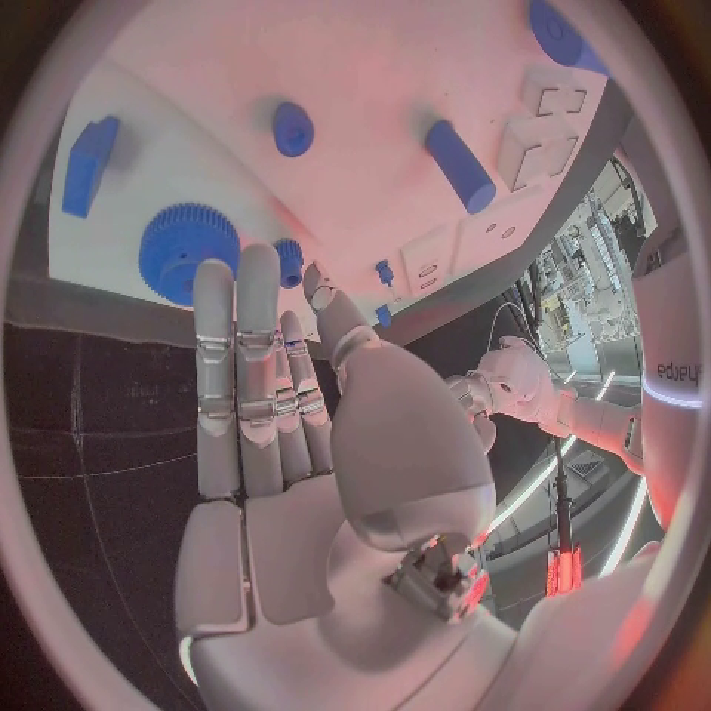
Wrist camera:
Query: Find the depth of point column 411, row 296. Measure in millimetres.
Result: 289 millimetres, roughly.
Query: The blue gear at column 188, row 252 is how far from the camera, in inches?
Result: Approximately 3.3 inches.
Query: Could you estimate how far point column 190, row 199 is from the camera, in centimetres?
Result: Around 6.4 centimetres.
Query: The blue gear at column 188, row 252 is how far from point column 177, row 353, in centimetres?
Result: Roughly 60.4 centimetres in a straight line.
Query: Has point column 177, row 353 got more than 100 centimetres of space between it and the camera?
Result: no
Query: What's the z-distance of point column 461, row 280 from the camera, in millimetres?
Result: The depth is 305 millimetres.
